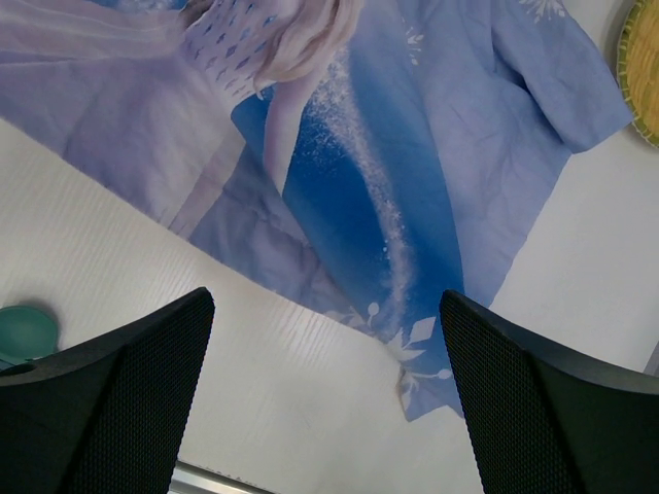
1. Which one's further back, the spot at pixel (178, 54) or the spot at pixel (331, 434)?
spot at pixel (331, 434)
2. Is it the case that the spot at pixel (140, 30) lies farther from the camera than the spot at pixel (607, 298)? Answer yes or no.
no
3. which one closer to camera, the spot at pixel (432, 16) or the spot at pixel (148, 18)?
spot at pixel (148, 18)
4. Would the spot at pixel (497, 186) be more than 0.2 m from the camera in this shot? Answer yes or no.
yes
